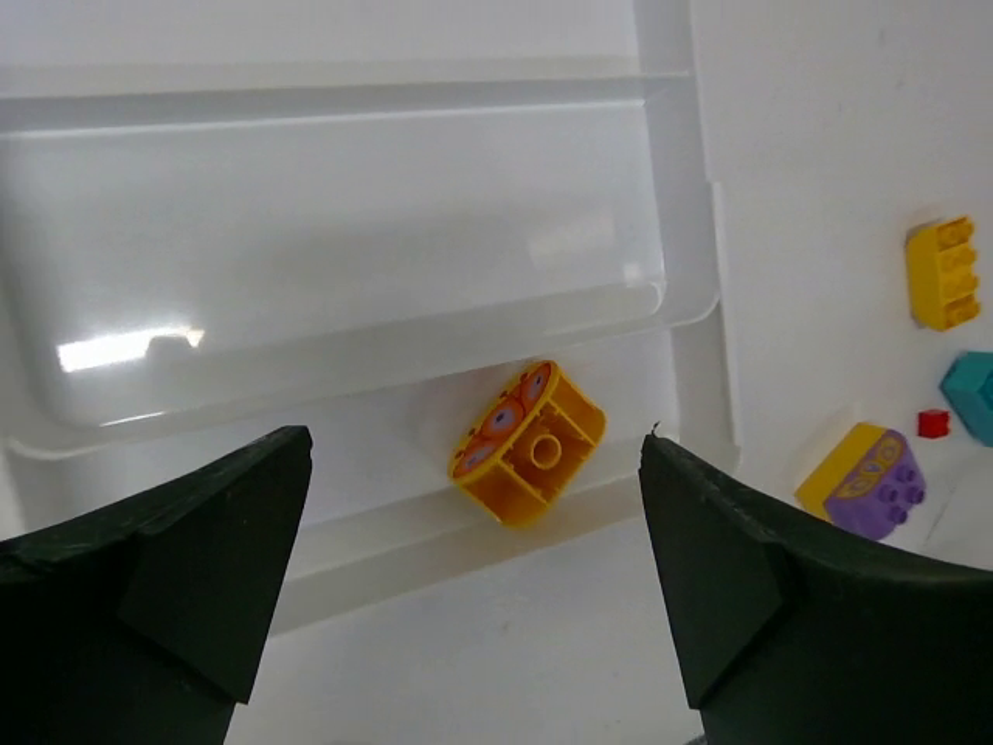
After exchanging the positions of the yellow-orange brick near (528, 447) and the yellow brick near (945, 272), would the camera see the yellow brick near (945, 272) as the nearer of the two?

Yes

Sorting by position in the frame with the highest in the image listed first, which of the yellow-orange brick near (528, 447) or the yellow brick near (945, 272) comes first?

The yellow brick

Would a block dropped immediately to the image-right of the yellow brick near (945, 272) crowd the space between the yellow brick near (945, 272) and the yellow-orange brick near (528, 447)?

No

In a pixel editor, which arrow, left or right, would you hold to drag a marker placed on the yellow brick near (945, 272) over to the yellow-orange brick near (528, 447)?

Left

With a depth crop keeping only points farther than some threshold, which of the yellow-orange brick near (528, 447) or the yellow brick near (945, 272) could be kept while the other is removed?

The yellow brick

